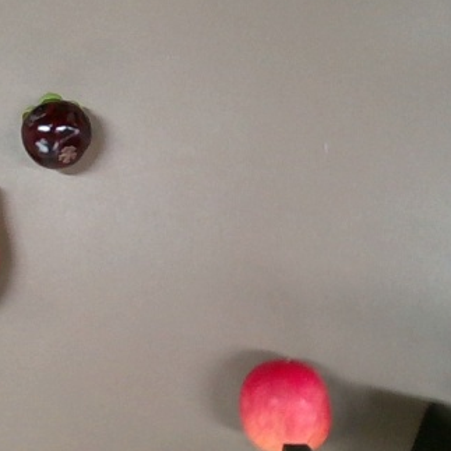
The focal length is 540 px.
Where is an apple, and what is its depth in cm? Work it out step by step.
Position in the image: (285, 401)
Edges: (241, 412), (329, 399)
Apparent size = sqrt((329 - 241)**2 + (412 - 399)**2) = 89 px
Physical size ~ 7.0 cm
Depth = focal length * physical size / apparent size = 540 * 7.0 / 89 = 42.5 cm
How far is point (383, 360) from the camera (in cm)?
47.3
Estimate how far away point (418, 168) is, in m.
0.46
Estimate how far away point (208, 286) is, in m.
0.49
